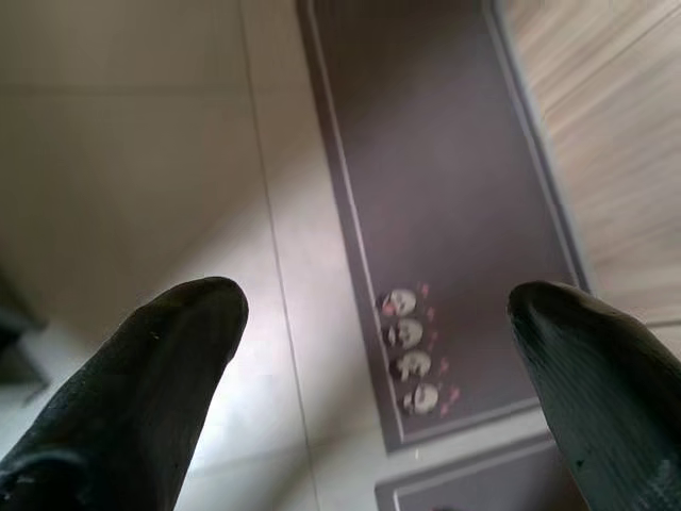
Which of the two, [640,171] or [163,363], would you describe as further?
[640,171]

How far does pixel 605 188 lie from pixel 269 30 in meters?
0.696

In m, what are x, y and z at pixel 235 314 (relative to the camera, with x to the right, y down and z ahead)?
(-0.024, 0.014, 0.098)

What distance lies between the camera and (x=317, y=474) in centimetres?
60.7

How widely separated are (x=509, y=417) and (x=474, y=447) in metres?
0.078

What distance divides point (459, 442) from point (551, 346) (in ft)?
2.162

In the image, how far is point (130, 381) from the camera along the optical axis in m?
0.060

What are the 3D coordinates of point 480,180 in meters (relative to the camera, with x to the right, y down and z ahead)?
(0.266, -0.135, 0.817)

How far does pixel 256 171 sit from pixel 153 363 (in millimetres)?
678

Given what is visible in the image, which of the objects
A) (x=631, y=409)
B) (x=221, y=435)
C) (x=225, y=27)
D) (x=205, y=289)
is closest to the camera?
(x=631, y=409)

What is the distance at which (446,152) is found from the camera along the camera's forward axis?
2.675 feet

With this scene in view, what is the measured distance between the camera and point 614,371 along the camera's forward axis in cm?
6.5

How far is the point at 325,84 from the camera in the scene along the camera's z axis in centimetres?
78.8

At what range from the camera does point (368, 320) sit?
680mm

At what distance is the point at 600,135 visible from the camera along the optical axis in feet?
2.563

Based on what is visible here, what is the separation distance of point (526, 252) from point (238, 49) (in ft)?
2.135

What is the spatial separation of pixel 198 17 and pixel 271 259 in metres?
0.496

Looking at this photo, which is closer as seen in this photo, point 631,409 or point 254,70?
point 631,409

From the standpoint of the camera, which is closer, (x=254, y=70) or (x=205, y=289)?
(x=205, y=289)

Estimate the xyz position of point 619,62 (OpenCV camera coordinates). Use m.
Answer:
(0.463, -0.314, 0.709)

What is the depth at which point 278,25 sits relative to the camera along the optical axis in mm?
806

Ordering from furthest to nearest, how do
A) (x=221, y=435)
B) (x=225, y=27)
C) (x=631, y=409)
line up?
(x=225, y=27)
(x=221, y=435)
(x=631, y=409)

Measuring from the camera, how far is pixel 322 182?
0.734 m
